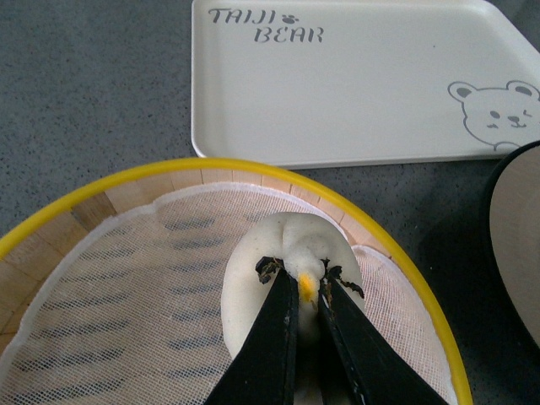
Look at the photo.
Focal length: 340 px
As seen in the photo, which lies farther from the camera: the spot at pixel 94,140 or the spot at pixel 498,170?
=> The spot at pixel 94,140.
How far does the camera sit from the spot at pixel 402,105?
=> 32.6 centimeters.
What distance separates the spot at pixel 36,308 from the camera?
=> 16.0 centimeters.
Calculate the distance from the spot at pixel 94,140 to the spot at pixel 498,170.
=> 29.6 centimeters.
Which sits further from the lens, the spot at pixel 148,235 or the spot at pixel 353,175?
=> The spot at pixel 353,175.
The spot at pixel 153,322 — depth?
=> 17.1 centimeters.
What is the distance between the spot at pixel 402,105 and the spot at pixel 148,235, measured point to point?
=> 26.6 centimeters.
